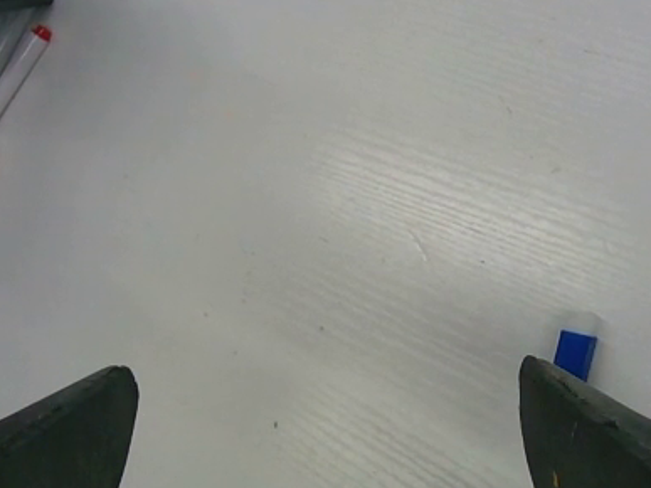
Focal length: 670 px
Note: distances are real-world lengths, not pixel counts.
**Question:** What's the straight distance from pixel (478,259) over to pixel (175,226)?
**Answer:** ~5.6 inches.

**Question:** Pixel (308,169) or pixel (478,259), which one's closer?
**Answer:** Pixel (478,259).

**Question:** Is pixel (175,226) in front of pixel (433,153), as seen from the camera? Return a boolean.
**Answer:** False

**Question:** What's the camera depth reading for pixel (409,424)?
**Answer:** ~9.6 inches.

